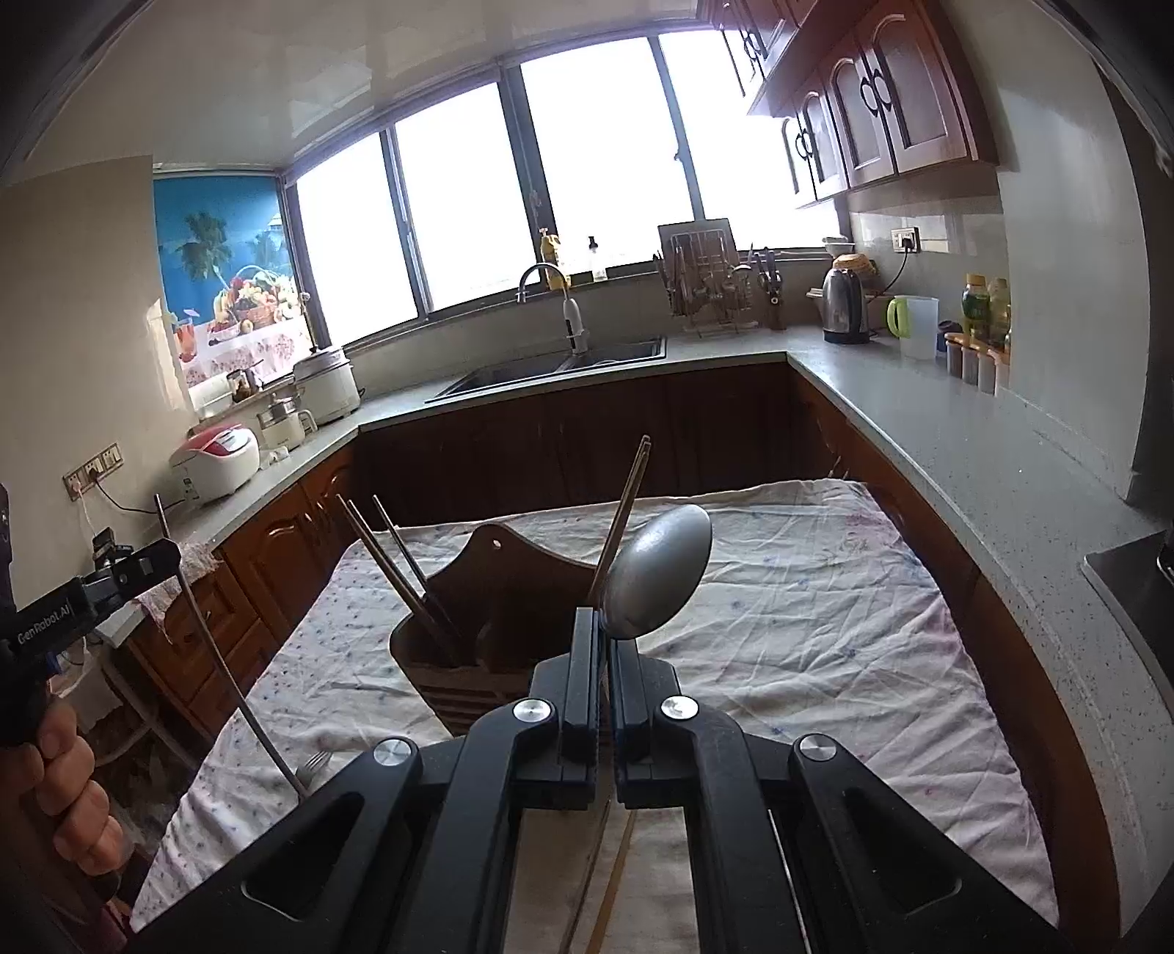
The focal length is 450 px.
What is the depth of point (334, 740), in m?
0.349
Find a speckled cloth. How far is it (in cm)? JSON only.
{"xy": [813, 621], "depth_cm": 38.3}
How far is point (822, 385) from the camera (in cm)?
84.1
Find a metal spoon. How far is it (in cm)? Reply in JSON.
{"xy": [658, 568], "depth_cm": 10.1}
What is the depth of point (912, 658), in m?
0.303
